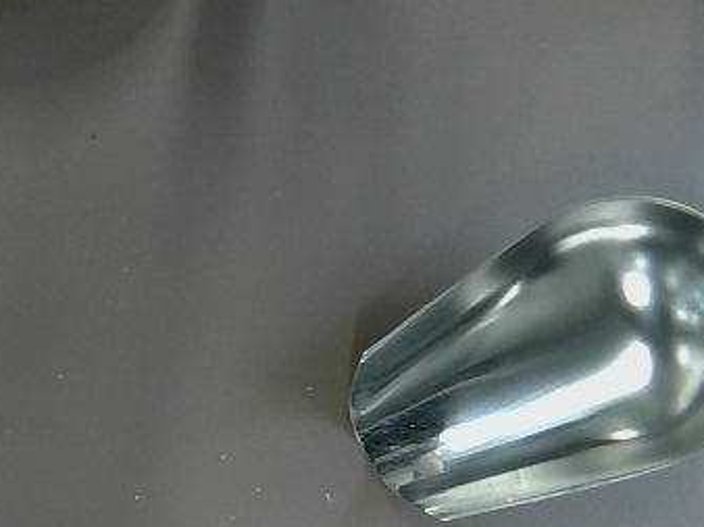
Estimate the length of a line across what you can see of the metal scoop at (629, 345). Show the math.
Actual size ~ 9.8 cm
Edges: (589, 203), (664, 465)
Size in the image = sqrt((664 - 589)**2 + (465 - 203)**2) = 273 px
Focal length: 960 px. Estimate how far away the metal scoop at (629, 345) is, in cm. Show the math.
Depth = focal length * actual size / size in the image = 960 * 9.8 / 273 = 34.5 cm
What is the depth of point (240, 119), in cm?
38.2
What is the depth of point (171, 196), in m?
0.38
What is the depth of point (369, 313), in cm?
37.9
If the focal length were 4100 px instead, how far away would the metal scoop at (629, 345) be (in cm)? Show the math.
Depth = focal length * actual size / size in the image = 4100 * 9.8 / 273 = 147.2 cm
